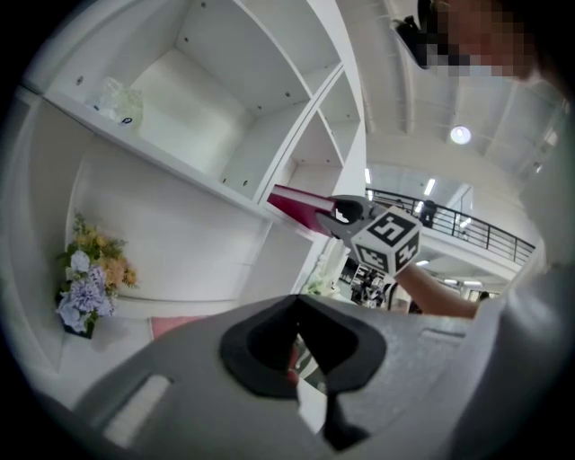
estimated depth of the book located at (301, 208): 32.5 cm
the book located at (301, 208) distance from point (358, 141): 136.6 cm
z offset point (415, 183) from point (358, 141): 220.1 cm
point (181, 162) depth: 14.4 cm
larger camera distance point (167, 196) or point (256, 121): point (256, 121)
